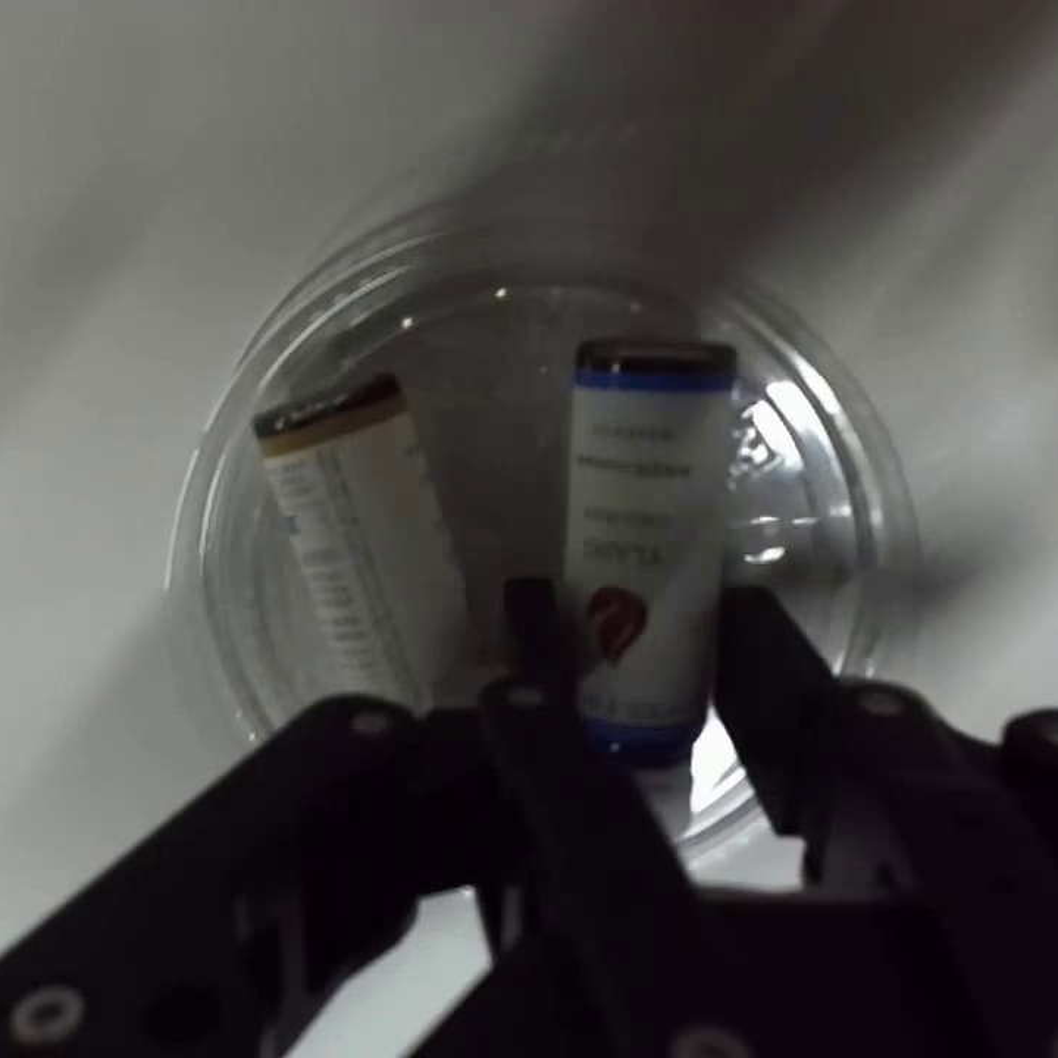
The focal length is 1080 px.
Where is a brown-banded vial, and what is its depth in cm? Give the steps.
Pixel: (363, 537)
Opposite edges: (300, 572), (445, 530)
Size in pixels = sqrt((445 - 300)^2 + (572 - 530)^2) = 151 px
Actual size: about 2.4 cm
Distance = focal length * actual size / size in pixels = 1080 * 2.4 / 151 = 17.2 cm
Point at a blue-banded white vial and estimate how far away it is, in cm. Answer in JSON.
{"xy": [650, 485], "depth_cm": 14.7}
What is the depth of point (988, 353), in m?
0.18
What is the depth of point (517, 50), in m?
0.17
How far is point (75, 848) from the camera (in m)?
0.21
